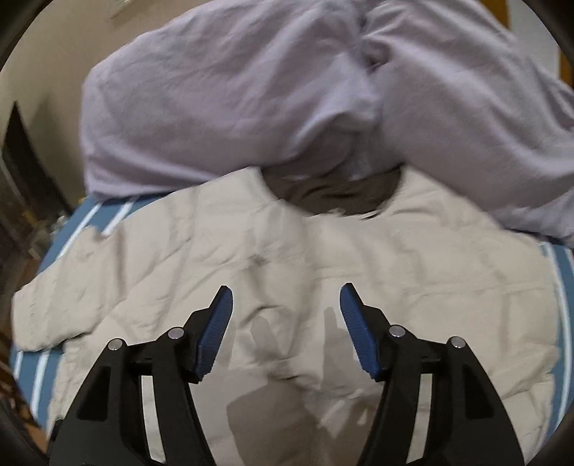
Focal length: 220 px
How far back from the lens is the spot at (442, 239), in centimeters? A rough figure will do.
About 20cm.
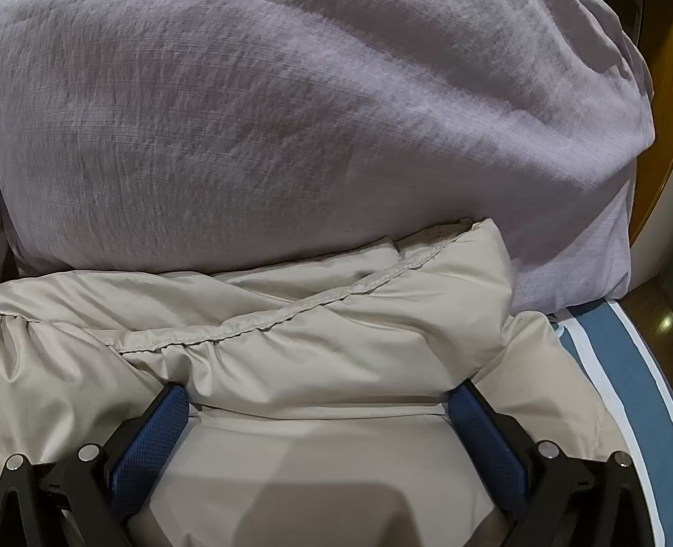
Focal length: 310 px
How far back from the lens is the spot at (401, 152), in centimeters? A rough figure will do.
About 8cm.
